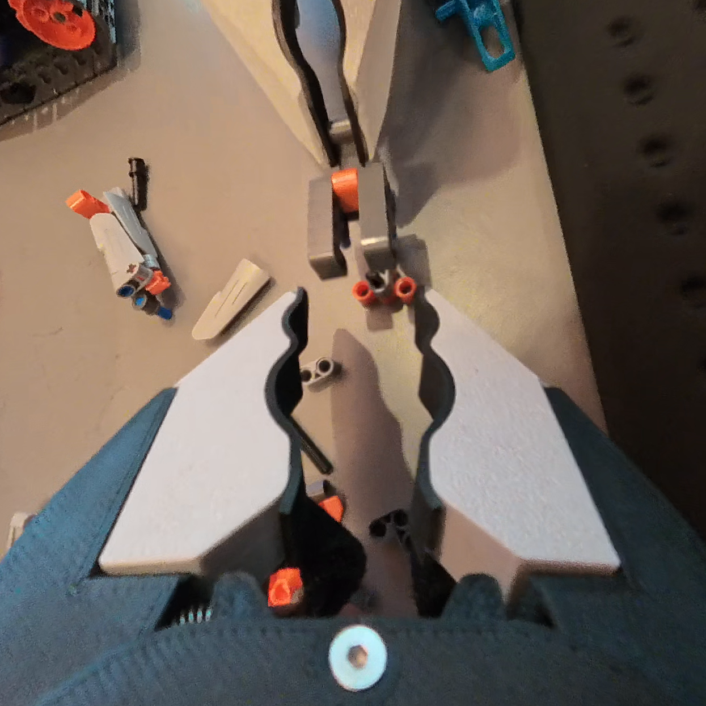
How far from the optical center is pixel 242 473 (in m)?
0.076

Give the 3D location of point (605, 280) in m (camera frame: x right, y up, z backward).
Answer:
(0.076, 0.022, -0.135)

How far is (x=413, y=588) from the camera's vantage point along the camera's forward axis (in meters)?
0.152

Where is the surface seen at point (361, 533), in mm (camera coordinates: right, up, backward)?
(3, -63, -161)

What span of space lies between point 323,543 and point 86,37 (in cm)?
27.2

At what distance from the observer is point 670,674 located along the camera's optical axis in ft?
0.169

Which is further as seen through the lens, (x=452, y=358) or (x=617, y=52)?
(x=617, y=52)

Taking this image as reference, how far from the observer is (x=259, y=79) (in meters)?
0.135

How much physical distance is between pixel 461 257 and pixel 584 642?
13.2 cm

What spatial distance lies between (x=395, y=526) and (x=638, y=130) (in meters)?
0.144

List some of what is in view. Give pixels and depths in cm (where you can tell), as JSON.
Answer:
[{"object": "grey-white sub-assembly", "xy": [130, 244], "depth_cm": 19.2}, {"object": "assembly", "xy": [347, 220]}, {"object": "white panel", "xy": [230, 297], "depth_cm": 18.6}]

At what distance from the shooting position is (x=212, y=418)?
0.087 meters

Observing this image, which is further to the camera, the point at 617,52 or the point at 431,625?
the point at 617,52

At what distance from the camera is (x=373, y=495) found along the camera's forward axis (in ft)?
0.531

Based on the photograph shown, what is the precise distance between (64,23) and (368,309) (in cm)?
21.8

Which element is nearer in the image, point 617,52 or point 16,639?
point 16,639

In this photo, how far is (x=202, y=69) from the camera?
0.223 meters

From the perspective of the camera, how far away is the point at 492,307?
0.159 m
